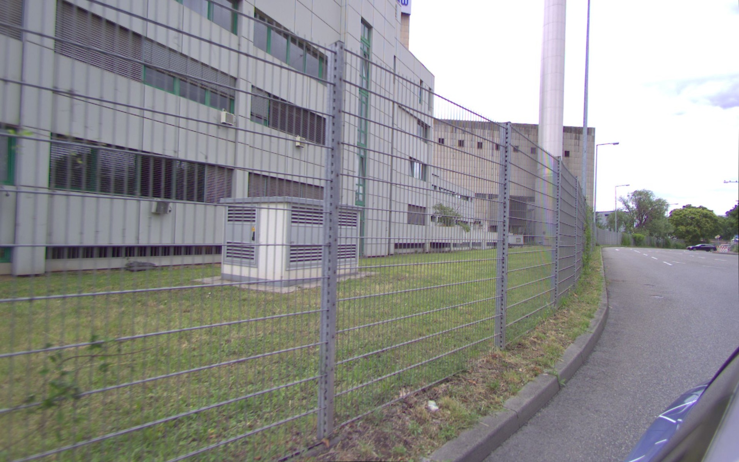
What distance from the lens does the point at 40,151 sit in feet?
36.7

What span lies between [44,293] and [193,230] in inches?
314

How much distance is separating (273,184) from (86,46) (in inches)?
724

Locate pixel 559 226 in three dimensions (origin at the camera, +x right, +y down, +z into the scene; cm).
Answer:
(317, 0, 622)

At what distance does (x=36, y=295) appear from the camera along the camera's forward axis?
766 centimetres

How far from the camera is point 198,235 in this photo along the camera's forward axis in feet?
52.0

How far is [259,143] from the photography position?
18577 mm

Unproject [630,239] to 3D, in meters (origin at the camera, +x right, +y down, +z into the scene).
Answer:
(54.38, 2.46, 78.06)

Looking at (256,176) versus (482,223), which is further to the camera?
(256,176)

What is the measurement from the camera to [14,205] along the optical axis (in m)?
10.8

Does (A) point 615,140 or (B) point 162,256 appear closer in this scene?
(B) point 162,256

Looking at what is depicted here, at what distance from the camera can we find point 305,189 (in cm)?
2163

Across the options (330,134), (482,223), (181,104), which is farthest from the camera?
(482,223)

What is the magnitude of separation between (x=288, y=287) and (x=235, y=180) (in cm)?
1104

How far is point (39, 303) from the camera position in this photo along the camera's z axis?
20.9 ft

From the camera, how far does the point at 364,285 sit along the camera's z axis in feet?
26.8

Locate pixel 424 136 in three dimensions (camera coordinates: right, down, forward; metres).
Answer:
(0.50, -0.72, 3.15)

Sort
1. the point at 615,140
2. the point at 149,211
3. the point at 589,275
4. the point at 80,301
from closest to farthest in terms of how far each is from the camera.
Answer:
the point at 80,301 → the point at 589,275 → the point at 149,211 → the point at 615,140

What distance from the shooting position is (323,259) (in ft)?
28.9

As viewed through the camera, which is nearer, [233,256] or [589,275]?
[233,256]

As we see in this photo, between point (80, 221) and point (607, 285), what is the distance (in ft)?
51.3

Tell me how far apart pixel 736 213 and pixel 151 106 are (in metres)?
67.3

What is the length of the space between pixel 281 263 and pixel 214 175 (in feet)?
34.2
